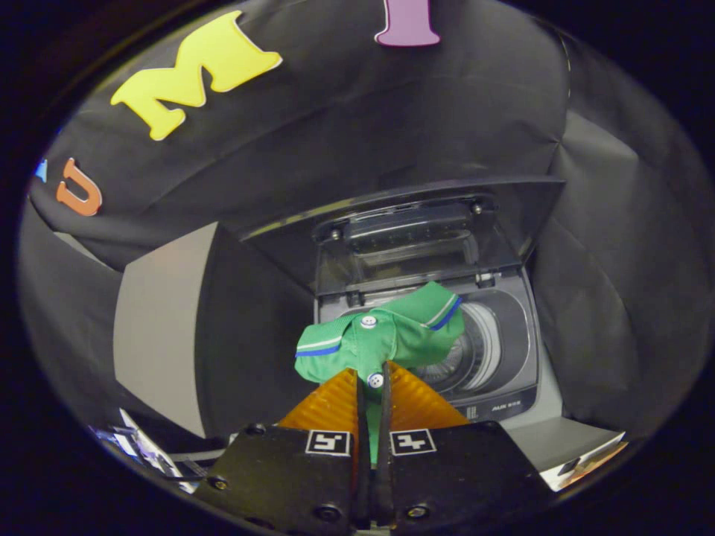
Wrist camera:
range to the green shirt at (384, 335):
6.0 inches
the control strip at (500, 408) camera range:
11.5 inches
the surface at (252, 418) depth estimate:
9.7 inches
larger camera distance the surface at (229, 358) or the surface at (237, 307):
the surface at (237, 307)
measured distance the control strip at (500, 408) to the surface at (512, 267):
11.3 inches
